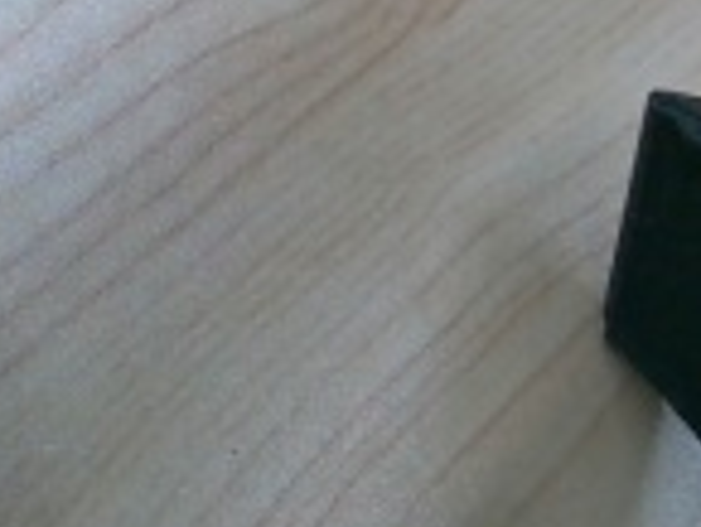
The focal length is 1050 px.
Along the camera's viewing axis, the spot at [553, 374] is 10.6 centimeters out.
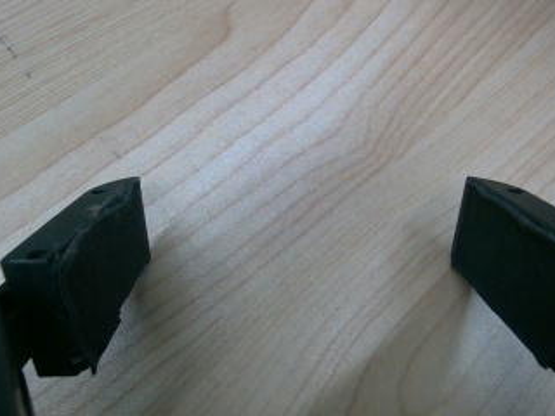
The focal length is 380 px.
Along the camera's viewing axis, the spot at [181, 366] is 8.8 centimeters out.
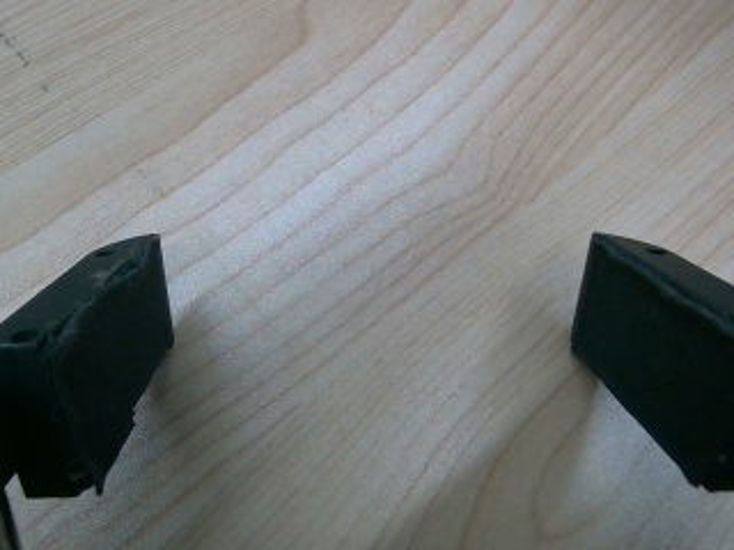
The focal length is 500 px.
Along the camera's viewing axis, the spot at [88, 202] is 10.8 centimeters out.
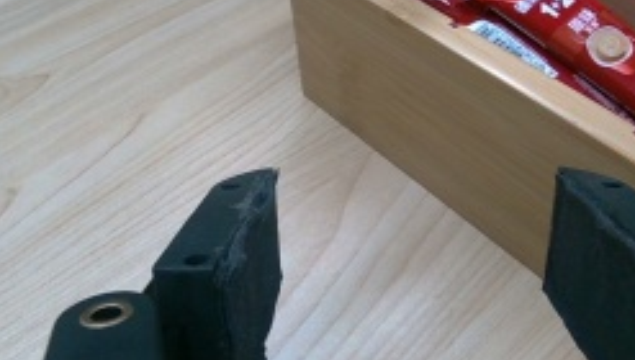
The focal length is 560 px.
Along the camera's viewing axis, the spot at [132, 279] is 21.9 centimeters out.
